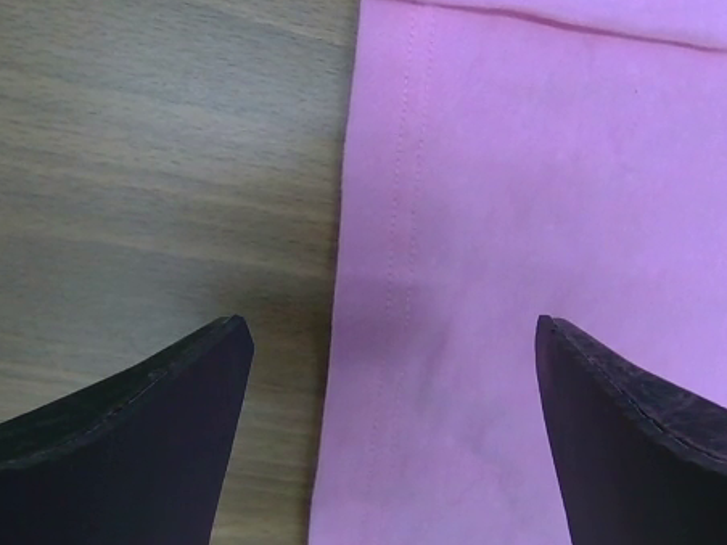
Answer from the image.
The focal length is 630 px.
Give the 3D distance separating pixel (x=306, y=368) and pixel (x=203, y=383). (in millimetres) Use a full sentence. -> In the real scene, pixel (x=306, y=368) and pixel (x=203, y=383) are separated by 72 mm, point to point.
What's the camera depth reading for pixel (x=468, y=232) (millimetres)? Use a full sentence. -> The z-distance from the camera to pixel (x=468, y=232) is 188 mm.
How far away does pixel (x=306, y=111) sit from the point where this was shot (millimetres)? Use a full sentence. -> The depth of pixel (x=306, y=111) is 180 mm.
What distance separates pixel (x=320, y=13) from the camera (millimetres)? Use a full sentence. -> Along the camera's viewing axis, pixel (x=320, y=13) is 176 mm out.
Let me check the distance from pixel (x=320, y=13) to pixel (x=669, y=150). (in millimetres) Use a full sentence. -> The vector from pixel (x=320, y=13) to pixel (x=669, y=150) has a length of 113 mm.
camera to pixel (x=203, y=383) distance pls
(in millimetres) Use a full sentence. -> Measured from the camera, pixel (x=203, y=383) is 122 mm away.
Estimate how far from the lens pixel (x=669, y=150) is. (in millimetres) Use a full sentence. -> Relative to the camera, pixel (x=669, y=150) sits at a depth of 188 mm.
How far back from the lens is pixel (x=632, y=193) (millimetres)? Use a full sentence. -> The camera sees pixel (x=632, y=193) at a depth of 189 mm.
